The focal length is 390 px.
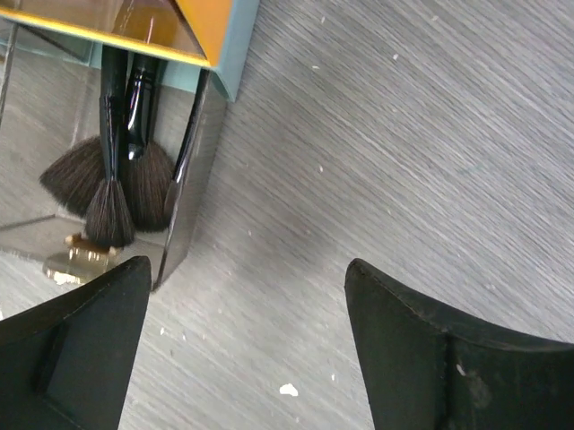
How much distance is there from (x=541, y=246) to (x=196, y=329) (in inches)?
7.87

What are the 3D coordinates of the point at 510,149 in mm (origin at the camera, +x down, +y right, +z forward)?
(-36, 120, 220)

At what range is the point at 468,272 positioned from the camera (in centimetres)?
22.7

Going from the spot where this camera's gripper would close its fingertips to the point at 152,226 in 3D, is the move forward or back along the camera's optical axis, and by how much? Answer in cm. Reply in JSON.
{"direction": "forward", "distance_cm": 5.0}

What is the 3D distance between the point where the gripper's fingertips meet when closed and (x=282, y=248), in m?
0.073

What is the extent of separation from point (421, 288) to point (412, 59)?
126 millimetres

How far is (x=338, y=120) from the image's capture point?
214mm

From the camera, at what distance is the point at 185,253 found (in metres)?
0.209

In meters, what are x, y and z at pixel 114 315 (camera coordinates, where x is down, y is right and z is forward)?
(0.029, -0.050, 0.108)

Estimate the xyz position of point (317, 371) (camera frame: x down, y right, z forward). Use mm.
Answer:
(92, 18, 229)

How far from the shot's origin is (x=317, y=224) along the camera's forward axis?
0.219 meters

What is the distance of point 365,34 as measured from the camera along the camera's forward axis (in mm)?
209

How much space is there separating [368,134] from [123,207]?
0.439 feet

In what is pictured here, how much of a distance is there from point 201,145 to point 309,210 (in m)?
0.069

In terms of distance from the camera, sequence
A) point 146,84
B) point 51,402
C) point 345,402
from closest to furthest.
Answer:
point 51,402 → point 146,84 → point 345,402

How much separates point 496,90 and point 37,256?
0.791ft

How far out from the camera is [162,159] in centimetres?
20.2

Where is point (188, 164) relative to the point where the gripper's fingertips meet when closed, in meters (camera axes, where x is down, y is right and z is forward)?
(-0.044, -0.031, 0.036)

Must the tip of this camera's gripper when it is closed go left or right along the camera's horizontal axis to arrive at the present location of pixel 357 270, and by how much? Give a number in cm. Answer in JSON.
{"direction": "right", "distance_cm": 4.0}

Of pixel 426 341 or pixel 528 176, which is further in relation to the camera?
pixel 528 176

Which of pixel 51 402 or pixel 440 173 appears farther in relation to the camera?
pixel 440 173

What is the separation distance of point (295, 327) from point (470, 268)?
10.4 centimetres

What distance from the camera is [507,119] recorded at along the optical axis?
8.59 inches

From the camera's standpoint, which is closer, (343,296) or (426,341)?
(426,341)

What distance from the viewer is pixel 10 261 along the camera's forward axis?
0.212 m

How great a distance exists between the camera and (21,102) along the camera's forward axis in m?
0.203

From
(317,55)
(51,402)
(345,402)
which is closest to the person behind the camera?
(51,402)
